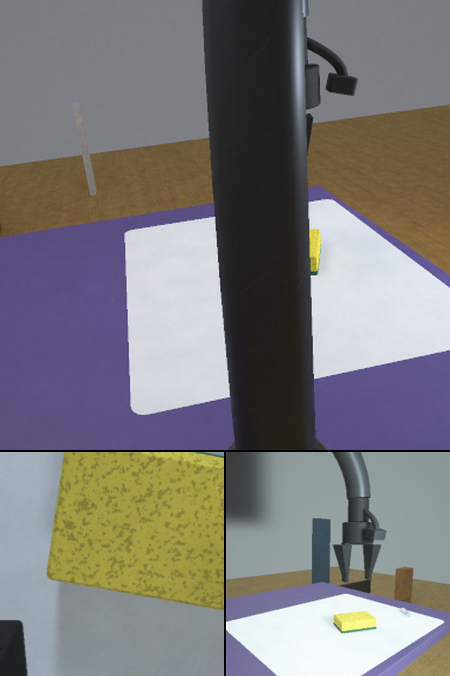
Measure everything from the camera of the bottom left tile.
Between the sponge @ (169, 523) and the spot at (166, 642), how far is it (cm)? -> Looks like 8.1 cm.
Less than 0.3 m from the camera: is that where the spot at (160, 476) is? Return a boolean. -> True
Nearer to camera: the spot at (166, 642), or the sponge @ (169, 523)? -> The sponge @ (169, 523) is nearer.
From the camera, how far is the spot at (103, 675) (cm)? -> 28.5 cm from the camera.
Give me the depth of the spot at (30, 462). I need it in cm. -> About 24.7 cm from the camera.
